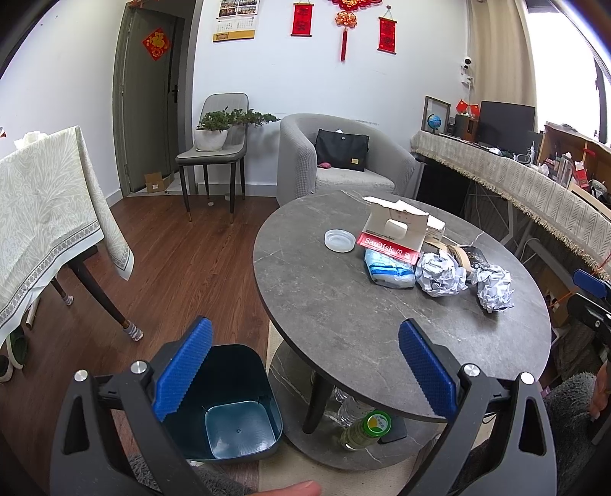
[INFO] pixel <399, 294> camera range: 9.2 inches
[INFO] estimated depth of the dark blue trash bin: 21.1 inches
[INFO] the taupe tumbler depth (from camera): not in the image
